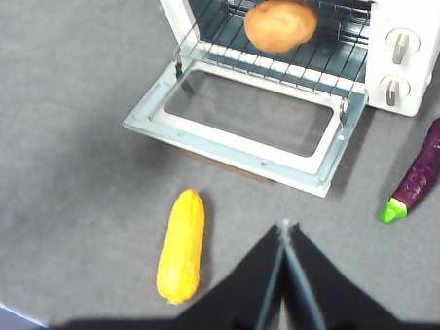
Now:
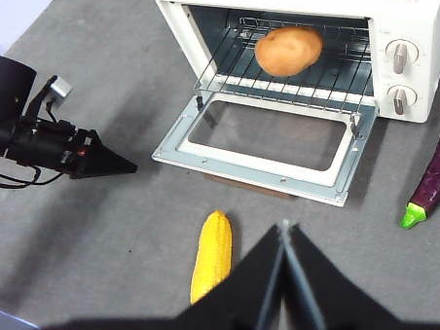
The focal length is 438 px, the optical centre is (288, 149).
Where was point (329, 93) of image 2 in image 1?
[319, 76]
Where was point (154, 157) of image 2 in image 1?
[124, 124]
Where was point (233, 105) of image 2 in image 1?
[213, 76]
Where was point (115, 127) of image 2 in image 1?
[83, 86]
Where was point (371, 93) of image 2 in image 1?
[362, 80]
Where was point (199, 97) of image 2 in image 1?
[178, 64]
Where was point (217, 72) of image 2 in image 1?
[200, 39]
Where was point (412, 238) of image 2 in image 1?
[390, 233]
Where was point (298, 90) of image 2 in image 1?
[287, 68]
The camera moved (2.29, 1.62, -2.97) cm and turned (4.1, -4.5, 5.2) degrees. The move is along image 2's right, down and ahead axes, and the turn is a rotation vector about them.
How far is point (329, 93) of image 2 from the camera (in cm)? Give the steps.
Match in image 1: (319, 76)
Lens distortion: small
Corrected for the turn = (319, 76) rotated by (-4.1, 4.5, -5.2) degrees = (348, 103)
Parallax in x = 348 − 329 = 19 px
Pixels from centre = 348 − 288 = 60 px
Depth = (focal length × move right − pixels from centre × move ahead) ÷ parallax = (438 × 2.29 − 60 × (-2.97)) ÷ 19 = (1003.02 − (-178.2)) ÷ 19 = 1181.22 ÷ 19 = 62.2 cm
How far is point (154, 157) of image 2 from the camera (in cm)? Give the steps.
Match in image 1: (124, 124)
Lens distortion: small
Corrected for the turn = (124, 124) rotated by (-4.1, 4.5, -5.2) degrees = (162, 169)
Parallax in y = 169 − 157 = 12 px
Pixels from centre = 169 − 149 = 20 px
Depth = (focal length × move down − pixels from centre × move ahead) ÷ parallax = (438 × 1.62 − 20 × (-2.97)) ÷ 12 = (709.56 − (-59.4)) ÷ 12 = 768.96 ÷ 12 = 64.1 cm
